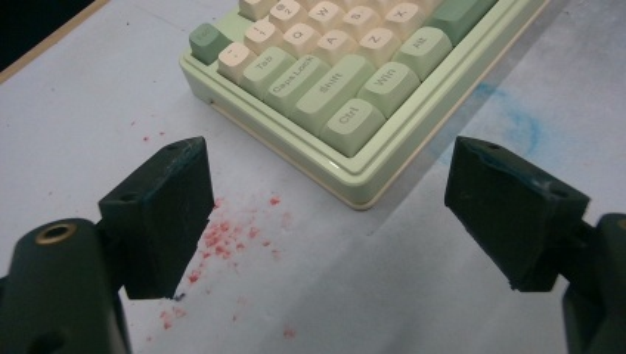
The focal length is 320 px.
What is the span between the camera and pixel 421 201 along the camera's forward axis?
132 millimetres

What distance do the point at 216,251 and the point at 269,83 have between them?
83 mm

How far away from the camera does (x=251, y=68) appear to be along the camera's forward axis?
156mm

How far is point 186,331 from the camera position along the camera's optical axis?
13.3 centimetres

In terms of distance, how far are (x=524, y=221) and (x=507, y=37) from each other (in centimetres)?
11.5

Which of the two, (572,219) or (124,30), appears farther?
(124,30)

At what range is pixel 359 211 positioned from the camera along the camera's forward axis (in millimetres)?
138

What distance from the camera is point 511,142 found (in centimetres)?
13.3

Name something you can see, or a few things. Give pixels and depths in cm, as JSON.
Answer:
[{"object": "Ctrl key", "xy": [352, 117], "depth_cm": 12.7}]

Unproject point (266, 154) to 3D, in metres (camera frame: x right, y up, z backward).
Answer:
(-0.025, 0.012, -0.169)

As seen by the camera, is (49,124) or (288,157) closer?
(288,157)

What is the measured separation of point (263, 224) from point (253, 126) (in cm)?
5.1

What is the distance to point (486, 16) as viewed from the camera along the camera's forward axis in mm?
142

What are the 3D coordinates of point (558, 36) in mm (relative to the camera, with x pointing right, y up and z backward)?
(117, 68, -152)

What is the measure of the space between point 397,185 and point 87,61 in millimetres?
302

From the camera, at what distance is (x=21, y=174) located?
226 mm

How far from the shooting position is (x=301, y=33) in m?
0.161

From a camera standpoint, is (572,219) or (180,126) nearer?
(572,219)
